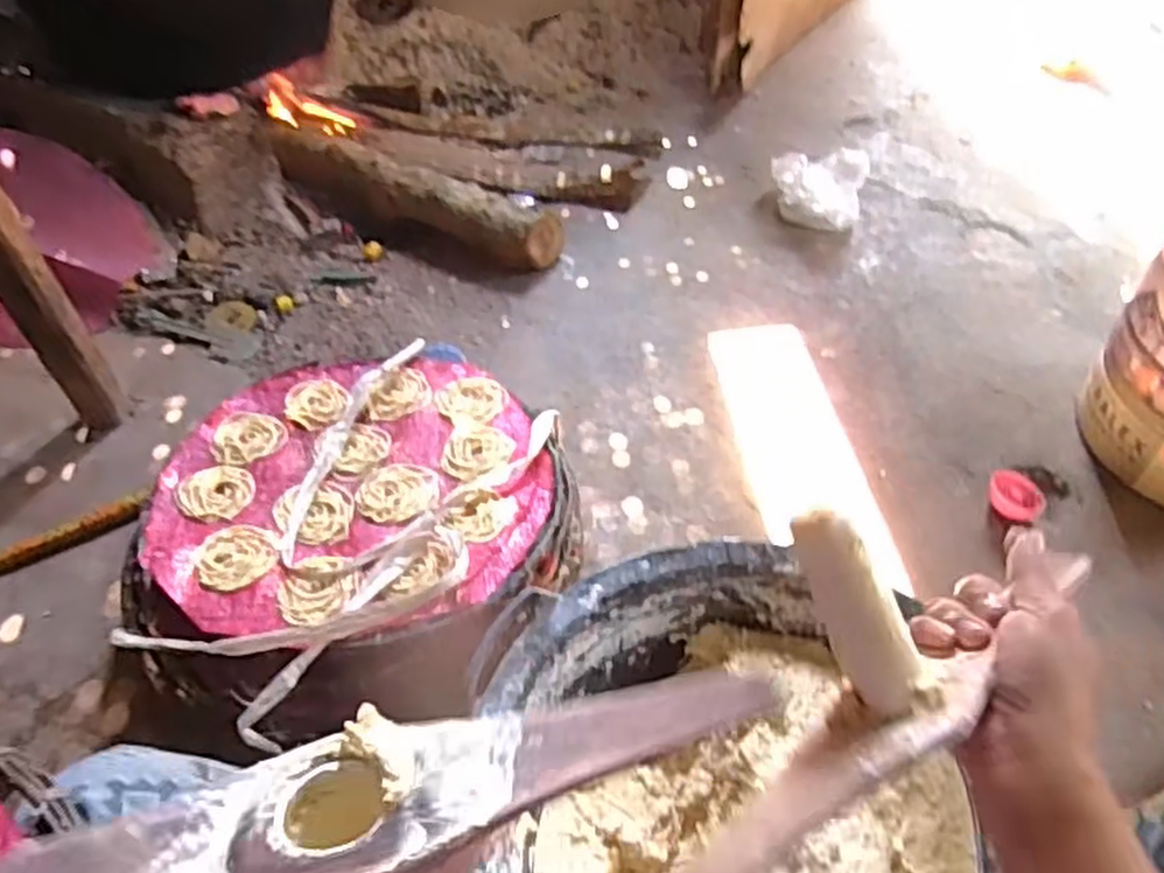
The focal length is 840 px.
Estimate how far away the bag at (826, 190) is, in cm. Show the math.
Edges: (770, 172), (869, 172)
Physical span ≈ 15.6 cm
Span in the image = 869 − 770 = 99 px
Distance from the camera = focal length × physical span ÷ span in the image = 840 × 15.6 ÷ 99 = 132.4 cm
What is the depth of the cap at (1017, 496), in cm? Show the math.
Edges: (988, 499), (1045, 499)
Physical span ≈ 6.6 cm
Span in the image = 1045 − 988 = 57 px
Distance from the camera = focal length × physical span ÷ span in the image = 840 × 6.6 ÷ 57 = 97.3 cm
